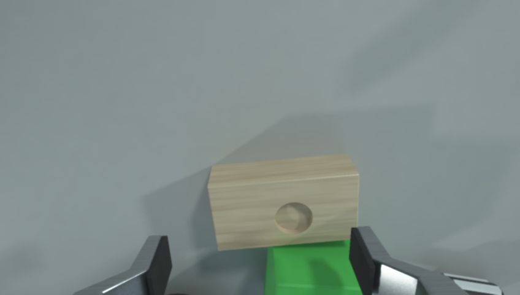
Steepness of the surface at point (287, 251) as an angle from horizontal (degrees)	90
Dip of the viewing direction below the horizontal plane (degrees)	66
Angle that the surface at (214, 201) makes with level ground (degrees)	0
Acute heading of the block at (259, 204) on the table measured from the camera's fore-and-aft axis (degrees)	88
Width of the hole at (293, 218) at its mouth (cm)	2.0
